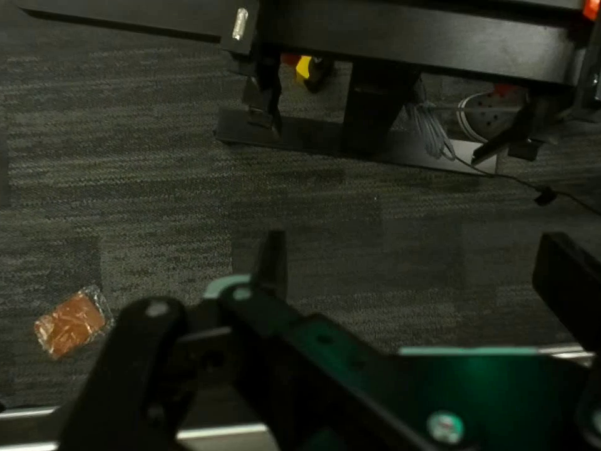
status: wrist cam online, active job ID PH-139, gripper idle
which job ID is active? PH-139
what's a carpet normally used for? It covers a floor to make it softer, quieter and more comfortable to walk on.
How far does the camera sit from the orange packet at (71, 323) in m? Answer in JSON. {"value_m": 1.23}
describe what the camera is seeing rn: A dim view down at a dark grey carpeted floor with a small clear-wrapped orange-brown packet on it, black frame or equipment parts with a cable at the top, and dark gripper parts in the foreground.
Which one is more in the foreground, the spot at (46, 281) or the spot at (434, 406)? Answer in JSON. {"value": "spot at (434, 406)"}
